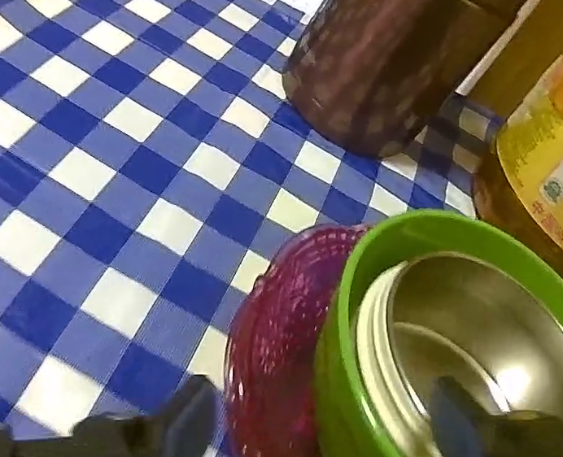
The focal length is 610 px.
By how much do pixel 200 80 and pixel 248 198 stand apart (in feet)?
0.332

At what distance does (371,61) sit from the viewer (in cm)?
37.8

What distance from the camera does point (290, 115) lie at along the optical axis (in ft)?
1.362

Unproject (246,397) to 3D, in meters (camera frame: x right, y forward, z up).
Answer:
(-0.013, 0.219, -0.062)

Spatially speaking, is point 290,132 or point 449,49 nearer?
point 449,49

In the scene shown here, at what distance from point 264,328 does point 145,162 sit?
0.134m

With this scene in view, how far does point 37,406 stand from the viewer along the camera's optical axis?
22.3 centimetres

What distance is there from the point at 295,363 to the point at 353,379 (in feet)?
0.214

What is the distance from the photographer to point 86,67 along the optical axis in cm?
35.5

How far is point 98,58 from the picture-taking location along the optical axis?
1.197 ft

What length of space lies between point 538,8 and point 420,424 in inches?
15.74

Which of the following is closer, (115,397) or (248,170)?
(115,397)

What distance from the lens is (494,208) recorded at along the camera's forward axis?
1.356 feet

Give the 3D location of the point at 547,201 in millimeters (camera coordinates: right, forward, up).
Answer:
(174, 370, 19)

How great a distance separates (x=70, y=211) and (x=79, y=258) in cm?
2.8

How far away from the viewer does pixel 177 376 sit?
0.259m

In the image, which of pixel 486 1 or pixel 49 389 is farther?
pixel 486 1

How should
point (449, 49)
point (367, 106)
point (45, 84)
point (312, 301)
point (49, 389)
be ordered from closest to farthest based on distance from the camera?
1. point (49, 389)
2. point (312, 301)
3. point (45, 84)
4. point (449, 49)
5. point (367, 106)

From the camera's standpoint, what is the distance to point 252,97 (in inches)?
15.98

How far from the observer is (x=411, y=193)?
0.421m

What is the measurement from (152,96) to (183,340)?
16.5 centimetres

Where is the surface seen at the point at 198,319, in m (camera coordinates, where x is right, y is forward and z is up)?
(-0.039, 0.282, -0.042)

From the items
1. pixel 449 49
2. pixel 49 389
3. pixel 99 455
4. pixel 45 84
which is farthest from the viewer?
pixel 449 49
